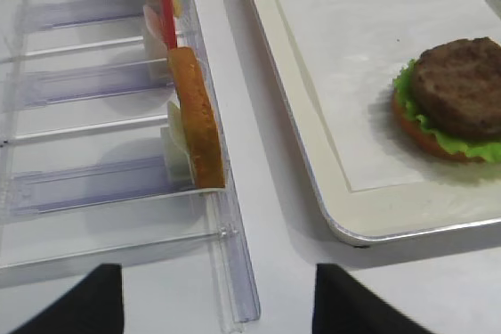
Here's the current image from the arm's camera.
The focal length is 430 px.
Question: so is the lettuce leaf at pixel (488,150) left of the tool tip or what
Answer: no

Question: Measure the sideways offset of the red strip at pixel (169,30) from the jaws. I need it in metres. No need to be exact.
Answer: left by 0.04 m

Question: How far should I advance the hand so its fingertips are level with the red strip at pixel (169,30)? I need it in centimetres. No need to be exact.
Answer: approx. 27 cm

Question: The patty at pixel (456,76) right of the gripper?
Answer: yes

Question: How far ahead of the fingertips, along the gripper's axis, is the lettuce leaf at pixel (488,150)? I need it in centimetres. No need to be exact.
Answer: approx. 20 cm

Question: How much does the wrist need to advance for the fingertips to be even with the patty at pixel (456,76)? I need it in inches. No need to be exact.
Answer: approx. 9 in

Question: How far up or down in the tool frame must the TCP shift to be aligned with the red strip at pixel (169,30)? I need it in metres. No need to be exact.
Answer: up by 0.06 m

